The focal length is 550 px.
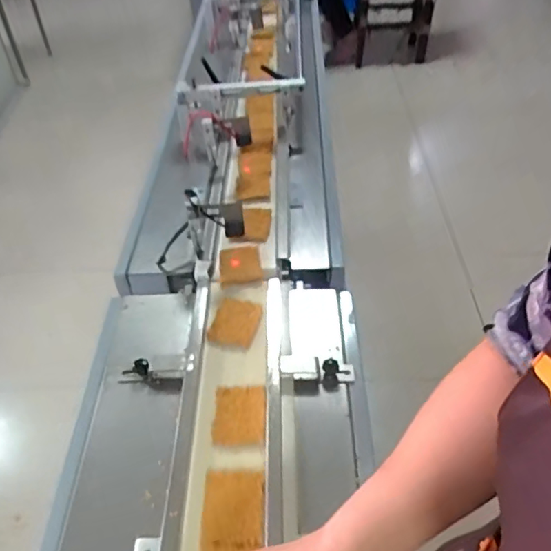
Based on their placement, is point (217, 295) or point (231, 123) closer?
point (217, 295)

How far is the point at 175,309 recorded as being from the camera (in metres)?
0.85

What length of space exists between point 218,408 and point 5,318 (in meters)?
1.35

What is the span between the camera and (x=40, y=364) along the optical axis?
177.7cm

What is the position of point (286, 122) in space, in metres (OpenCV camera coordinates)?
(0.018, -0.315, 1.257)

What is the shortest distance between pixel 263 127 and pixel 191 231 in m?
0.51

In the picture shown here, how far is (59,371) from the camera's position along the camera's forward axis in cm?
178.9

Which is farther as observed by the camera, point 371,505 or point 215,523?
point 215,523

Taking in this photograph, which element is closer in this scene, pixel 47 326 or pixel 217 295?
pixel 217 295

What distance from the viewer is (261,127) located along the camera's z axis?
132.8cm

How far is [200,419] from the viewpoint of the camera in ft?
2.27

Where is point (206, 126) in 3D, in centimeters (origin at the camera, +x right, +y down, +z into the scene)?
(-13.6, -27.3, 110.6)

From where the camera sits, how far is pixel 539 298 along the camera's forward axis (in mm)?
380

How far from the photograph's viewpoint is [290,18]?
1.76 m

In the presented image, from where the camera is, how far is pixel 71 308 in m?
1.88

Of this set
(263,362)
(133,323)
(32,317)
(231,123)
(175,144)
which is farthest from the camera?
(32,317)

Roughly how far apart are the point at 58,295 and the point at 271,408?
139.5 centimetres

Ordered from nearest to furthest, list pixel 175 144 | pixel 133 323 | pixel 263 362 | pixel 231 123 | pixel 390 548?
pixel 390 548 < pixel 263 362 < pixel 133 323 < pixel 231 123 < pixel 175 144

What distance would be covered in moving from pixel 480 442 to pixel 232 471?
0.33 metres

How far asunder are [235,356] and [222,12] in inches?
51.33

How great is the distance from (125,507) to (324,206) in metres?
0.64

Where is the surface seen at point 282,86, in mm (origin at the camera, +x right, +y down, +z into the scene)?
(8, -383, 1247)

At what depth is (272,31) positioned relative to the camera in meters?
1.72
